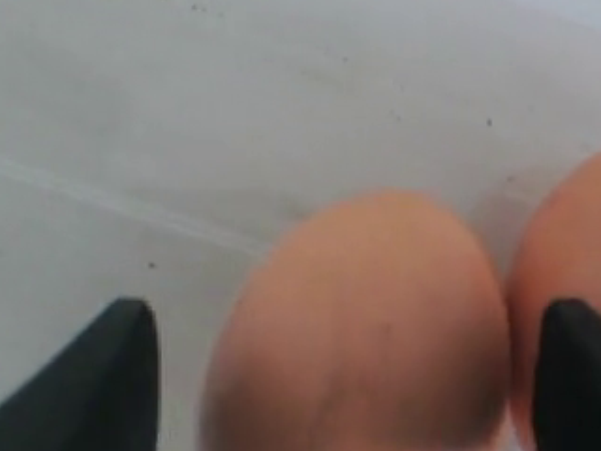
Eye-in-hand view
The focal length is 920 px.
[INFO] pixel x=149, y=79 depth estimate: 17 cm
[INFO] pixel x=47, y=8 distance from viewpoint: 16 cm
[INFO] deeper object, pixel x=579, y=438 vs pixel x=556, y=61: Pixel x=556, y=61
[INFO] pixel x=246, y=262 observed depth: 17 cm
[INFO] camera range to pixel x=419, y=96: 17 cm
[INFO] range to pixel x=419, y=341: 12 cm
